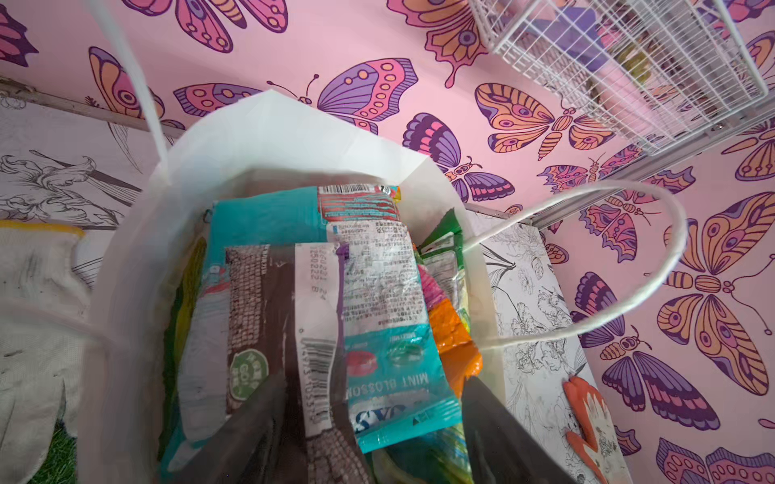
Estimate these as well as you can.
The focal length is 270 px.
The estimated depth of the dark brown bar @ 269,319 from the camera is eleven centimetres.
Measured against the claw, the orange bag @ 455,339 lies right.
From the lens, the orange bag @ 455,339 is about fifteen centimetres away.
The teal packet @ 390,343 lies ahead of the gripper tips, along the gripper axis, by four centimetres.
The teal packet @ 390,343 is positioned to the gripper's right.
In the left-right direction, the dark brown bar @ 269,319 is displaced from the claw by four centimetres to the left.
